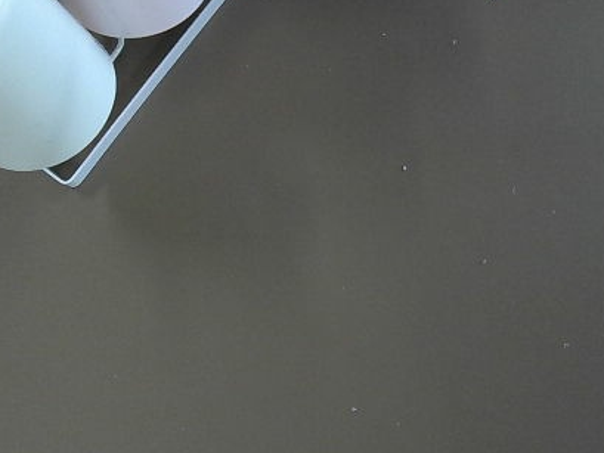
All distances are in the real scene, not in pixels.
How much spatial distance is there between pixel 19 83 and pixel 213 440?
0.22m

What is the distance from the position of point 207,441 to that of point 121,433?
4.8 centimetres

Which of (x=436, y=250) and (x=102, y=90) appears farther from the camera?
(x=436, y=250)

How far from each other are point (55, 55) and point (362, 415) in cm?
24.2

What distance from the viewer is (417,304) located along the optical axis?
382 mm

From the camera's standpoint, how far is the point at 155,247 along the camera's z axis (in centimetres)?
38.5

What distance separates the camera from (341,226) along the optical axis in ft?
1.26

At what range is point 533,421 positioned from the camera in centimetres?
37.8

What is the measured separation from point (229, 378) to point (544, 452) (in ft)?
0.56

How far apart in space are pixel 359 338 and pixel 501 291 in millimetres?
81

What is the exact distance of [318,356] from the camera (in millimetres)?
380

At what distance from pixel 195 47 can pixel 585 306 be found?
0.849 feet

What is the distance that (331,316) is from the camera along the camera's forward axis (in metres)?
0.38

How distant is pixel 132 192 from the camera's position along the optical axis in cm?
38.7

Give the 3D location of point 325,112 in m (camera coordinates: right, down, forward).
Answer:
(0.013, -0.065, 0.391)

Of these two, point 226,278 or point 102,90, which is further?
point 226,278

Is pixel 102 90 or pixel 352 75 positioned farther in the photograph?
pixel 352 75

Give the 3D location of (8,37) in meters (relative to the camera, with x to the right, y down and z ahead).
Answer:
(-0.106, -0.068, 0.239)

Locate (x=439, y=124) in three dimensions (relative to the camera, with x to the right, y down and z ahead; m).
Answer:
(0.077, -0.057, 0.390)

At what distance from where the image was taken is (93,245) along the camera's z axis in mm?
385

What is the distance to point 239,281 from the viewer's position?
1.258 feet
